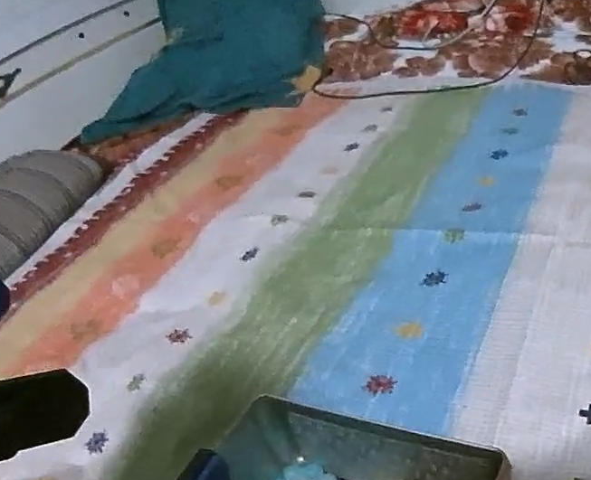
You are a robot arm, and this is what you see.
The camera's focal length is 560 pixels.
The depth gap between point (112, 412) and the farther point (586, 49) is 39.5 cm.
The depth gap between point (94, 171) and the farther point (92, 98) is 33.5 cm.
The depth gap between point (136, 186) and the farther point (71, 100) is 34.7 cm.
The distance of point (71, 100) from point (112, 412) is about 94.6 cm.
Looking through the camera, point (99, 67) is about 121.0 cm away.
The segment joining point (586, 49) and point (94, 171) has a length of 82.4 cm.
